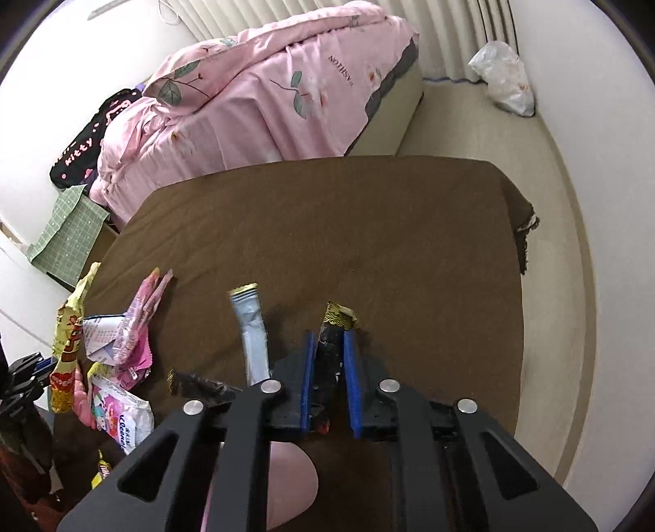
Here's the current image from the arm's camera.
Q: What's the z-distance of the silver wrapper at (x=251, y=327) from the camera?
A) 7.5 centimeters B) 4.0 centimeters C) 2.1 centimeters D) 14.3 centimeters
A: D
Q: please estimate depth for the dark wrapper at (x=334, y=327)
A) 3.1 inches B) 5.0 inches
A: B
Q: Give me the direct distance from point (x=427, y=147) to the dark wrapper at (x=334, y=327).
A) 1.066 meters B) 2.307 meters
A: A
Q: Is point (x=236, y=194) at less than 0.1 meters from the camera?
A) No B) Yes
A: A
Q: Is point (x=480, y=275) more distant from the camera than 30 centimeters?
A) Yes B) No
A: B
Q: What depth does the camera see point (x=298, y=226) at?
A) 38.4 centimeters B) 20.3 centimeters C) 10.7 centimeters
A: B
